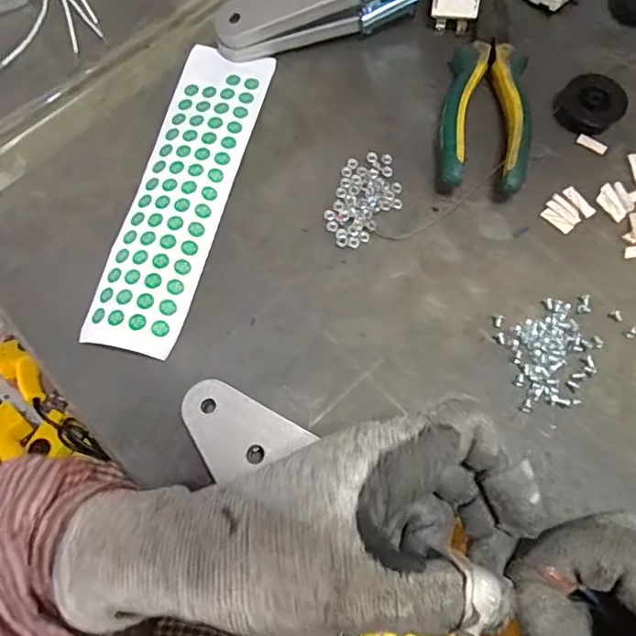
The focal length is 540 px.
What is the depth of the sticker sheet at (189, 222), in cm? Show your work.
Edge pixels: (229, 59), (121, 350)
Physical size ≈ 19.4 cm
Size in the image = √((229 − 121)² + (350 − 59)²) = 310 px
Distance = focal length × physical size ÷ size in the image = 540 × 19.4 ÷ 310 = 33.8 cm
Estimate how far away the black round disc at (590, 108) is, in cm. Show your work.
Edge pixels: (552, 104), (628, 104)
Physical size ≈ 4.9 cm
Size in the image = 628 − 552 = 76 px
Distance = focal length × physical size ÷ size in the image = 540 × 4.9 ÷ 76 = 34.8 cm
